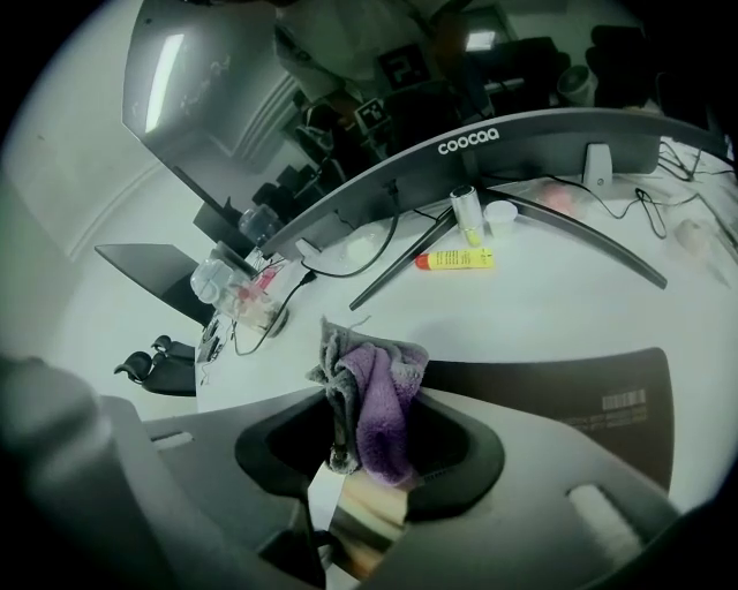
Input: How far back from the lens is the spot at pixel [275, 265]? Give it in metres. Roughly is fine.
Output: 0.61 m
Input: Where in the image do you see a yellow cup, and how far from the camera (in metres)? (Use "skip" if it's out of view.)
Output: skip
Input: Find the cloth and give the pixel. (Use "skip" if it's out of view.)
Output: [375, 405]
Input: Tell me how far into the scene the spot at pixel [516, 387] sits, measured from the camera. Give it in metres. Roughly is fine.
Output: 0.09 m
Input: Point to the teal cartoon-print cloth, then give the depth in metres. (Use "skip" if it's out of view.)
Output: skip
